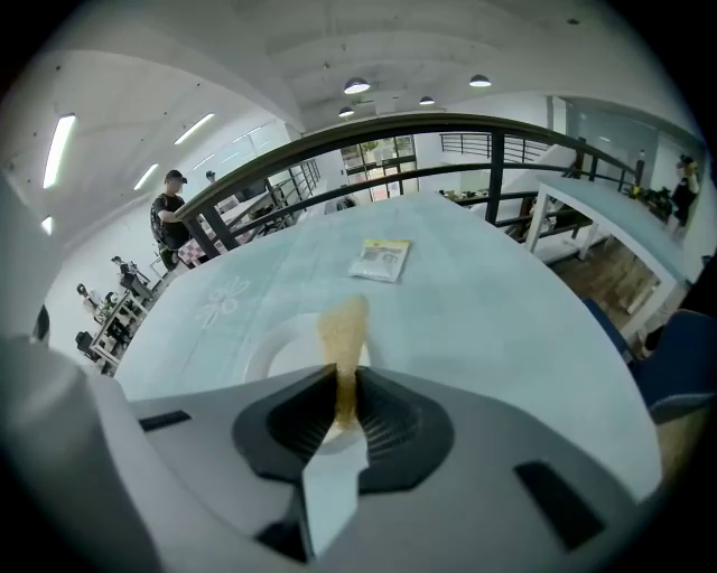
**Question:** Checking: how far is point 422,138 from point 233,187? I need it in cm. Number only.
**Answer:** 645.0

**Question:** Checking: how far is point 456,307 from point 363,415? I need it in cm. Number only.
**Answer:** 16.4

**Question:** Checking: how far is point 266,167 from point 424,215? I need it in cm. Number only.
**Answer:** 58.5

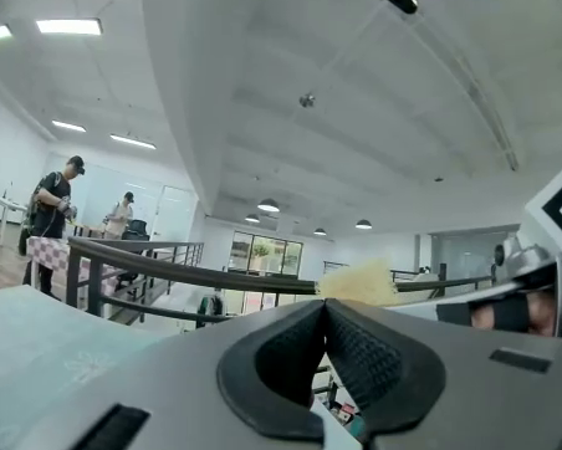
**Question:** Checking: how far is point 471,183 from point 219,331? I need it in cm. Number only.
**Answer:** 583.0

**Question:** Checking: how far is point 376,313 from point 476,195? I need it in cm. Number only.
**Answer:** 566.3

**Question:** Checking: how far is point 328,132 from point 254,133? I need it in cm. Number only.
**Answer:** 155.2

